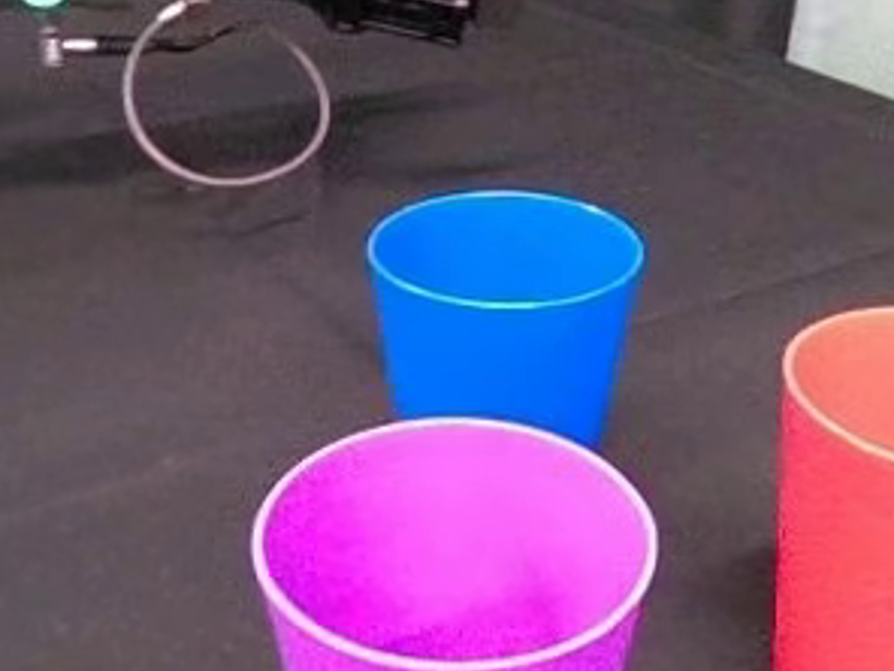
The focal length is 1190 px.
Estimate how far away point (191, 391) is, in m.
0.383
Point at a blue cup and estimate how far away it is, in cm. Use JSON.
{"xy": [481, 355], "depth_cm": 26.0}
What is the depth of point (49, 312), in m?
0.430
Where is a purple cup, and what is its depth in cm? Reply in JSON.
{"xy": [457, 566], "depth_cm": 22.7}
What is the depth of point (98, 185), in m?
0.531
